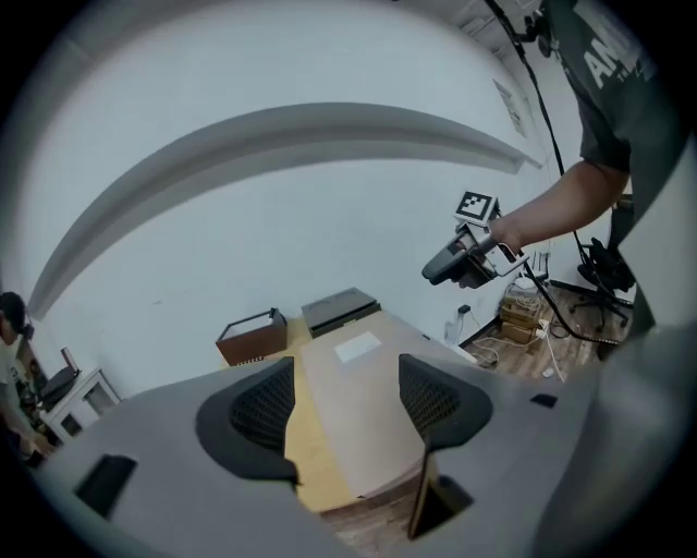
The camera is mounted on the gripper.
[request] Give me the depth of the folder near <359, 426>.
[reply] Seen from the camera, the folder near <359, 426> lies at a depth of 176 mm.
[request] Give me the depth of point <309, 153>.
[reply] Seen from the camera, point <309, 153> lies at a depth of 554 mm.
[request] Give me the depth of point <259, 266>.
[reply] Seen from the camera, point <259, 266> lies at a depth of 590 mm.
